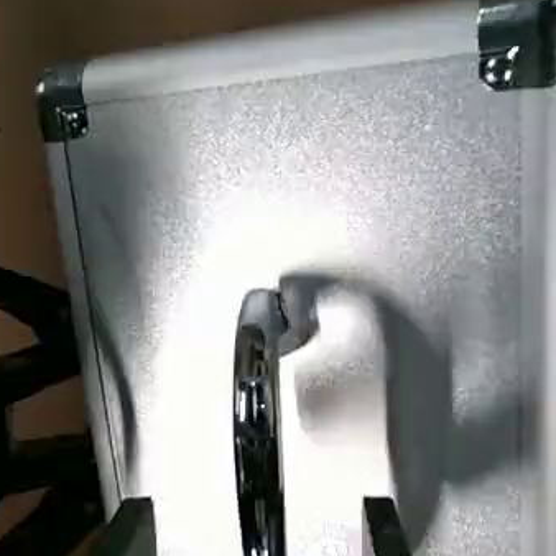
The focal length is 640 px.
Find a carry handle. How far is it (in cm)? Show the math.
Position in the image: (255, 413)
Endpoints: (237, 491), (283, 489)
Size in the image = √((283 − 237)² + (491 − 489)²) = 46 px
Actual size ≈ 1.1 cm
Depth = focal length × actual size / size in the image = 640 × 1.1 / 46 = 15.3 cm
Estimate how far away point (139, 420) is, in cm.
20.9
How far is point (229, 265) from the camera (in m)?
0.182
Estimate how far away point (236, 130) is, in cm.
17.0
